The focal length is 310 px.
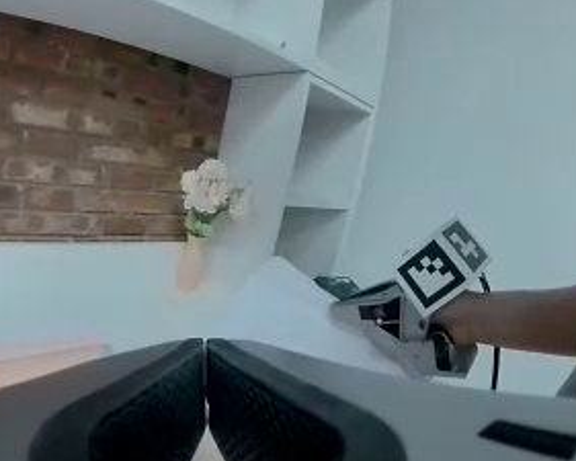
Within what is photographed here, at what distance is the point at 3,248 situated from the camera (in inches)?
16.87

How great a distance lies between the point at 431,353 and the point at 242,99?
0.600 meters

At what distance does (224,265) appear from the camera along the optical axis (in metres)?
0.722

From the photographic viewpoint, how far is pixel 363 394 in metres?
0.078

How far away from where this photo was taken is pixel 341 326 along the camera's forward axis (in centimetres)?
43.0

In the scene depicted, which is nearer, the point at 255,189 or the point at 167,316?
the point at 167,316

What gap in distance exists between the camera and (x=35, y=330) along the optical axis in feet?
1.254

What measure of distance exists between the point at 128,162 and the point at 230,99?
29.2cm

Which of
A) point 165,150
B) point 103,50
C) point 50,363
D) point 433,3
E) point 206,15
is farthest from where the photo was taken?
point 433,3

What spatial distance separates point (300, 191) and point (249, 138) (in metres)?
0.299

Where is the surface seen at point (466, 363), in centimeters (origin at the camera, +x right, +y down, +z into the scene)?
(20.4, 15.1, 33.8)

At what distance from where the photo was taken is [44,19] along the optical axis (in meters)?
0.346

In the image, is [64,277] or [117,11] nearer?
[117,11]

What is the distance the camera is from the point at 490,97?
0.861 meters

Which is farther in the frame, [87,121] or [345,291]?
[345,291]

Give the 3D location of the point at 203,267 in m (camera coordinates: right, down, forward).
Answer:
(-0.211, 0.098, 0.775)

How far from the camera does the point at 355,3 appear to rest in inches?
29.16

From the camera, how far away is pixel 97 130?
55.9 centimetres

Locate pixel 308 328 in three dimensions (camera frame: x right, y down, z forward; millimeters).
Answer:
(30, 133, 427)

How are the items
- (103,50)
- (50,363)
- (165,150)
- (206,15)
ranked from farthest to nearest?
(165,150)
(103,50)
(206,15)
(50,363)

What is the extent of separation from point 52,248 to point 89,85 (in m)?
0.358

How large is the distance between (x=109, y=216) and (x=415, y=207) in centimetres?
93.2

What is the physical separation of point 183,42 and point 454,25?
925 millimetres
